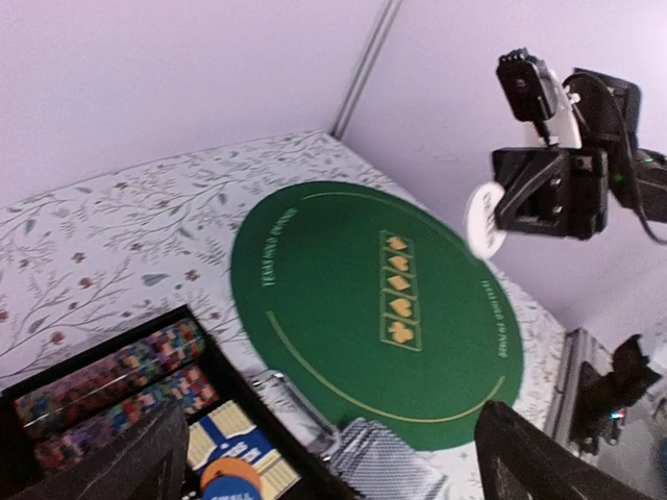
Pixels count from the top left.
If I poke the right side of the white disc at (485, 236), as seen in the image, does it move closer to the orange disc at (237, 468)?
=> yes
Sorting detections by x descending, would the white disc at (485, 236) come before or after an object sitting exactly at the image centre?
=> before
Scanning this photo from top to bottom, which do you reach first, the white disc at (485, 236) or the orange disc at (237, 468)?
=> the white disc
